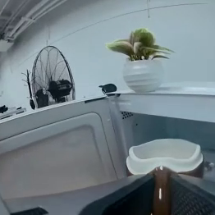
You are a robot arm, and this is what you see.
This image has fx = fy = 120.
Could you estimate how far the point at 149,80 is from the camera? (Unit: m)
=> Approximately 0.158m.
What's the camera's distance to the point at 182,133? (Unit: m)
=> Approximately 0.390m.
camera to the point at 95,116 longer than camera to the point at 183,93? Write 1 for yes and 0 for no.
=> 1
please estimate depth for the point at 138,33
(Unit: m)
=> Approximately 0.144m.
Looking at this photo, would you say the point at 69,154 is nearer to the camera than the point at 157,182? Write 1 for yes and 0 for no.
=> 0
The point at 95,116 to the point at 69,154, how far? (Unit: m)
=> Approximately 0.078m.
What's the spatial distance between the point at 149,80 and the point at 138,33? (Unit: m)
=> Approximately 0.063m.
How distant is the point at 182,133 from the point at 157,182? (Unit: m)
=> Approximately 0.376m.
